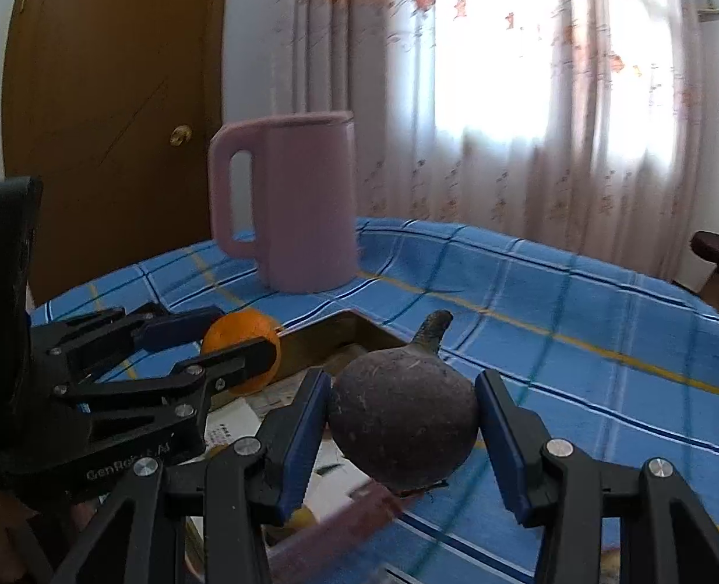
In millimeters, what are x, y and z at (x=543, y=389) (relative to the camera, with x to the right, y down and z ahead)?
(151, 83, 262)

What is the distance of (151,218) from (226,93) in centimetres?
42.9

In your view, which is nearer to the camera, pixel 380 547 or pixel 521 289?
pixel 380 547

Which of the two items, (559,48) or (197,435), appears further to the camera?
(559,48)

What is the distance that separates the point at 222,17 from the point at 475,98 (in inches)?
33.88

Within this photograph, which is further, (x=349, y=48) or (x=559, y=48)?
(x=559, y=48)

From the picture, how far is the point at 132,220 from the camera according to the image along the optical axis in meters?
0.902

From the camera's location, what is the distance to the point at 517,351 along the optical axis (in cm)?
30.8

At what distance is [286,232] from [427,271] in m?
0.177

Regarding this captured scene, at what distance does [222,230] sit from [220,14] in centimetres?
88.2

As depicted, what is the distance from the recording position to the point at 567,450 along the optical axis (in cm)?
6.6

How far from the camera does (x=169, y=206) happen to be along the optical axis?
0.955 m

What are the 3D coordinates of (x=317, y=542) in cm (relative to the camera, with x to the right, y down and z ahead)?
(-2.3, 11.7, 13.7)

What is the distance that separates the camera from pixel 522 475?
0.064 m

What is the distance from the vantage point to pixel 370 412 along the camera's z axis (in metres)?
0.099

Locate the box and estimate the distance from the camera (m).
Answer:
(332, 336), 0.309 m

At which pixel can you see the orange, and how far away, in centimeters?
[239, 330], 18.1 centimeters

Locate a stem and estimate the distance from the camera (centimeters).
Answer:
(432, 331), 12.4 centimeters

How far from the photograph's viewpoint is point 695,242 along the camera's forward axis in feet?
4.038

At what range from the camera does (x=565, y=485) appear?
0.187 feet
